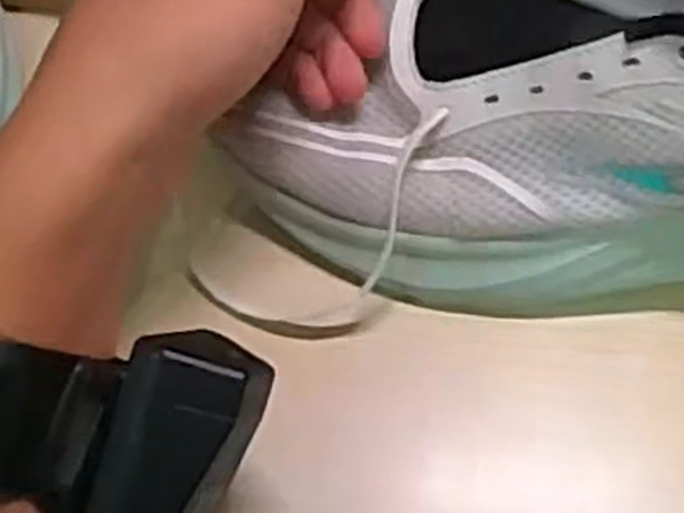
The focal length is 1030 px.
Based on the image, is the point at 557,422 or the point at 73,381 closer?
the point at 73,381

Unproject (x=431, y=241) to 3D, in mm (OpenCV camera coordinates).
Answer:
(29, -5, 328)

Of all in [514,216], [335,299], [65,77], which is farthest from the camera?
[335,299]

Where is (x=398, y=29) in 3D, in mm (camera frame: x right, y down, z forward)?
(18, -74, 330)

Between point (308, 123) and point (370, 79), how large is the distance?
25 mm

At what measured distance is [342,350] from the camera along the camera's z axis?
1.096 ft

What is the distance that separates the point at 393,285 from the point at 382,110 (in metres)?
0.057

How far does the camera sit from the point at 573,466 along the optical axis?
0.320 metres

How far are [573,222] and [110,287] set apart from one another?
5.28 inches

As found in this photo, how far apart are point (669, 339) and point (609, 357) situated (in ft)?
0.067

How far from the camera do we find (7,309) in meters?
0.262

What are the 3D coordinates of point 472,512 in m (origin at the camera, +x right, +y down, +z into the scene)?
(0.040, 0.077, 0.317)

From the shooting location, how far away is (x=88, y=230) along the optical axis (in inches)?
10.47

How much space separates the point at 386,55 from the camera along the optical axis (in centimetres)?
33.1

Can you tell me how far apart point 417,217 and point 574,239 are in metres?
0.050

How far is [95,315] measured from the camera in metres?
0.280

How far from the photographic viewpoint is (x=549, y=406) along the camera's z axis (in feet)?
1.071

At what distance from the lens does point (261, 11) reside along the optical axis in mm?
266

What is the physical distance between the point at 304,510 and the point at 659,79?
0.162 metres

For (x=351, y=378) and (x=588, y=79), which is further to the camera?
(x=351, y=378)

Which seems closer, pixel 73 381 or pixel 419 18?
pixel 73 381

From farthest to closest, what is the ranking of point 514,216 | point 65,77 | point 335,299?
point 335,299 > point 514,216 > point 65,77

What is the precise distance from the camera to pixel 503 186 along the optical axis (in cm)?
31.5
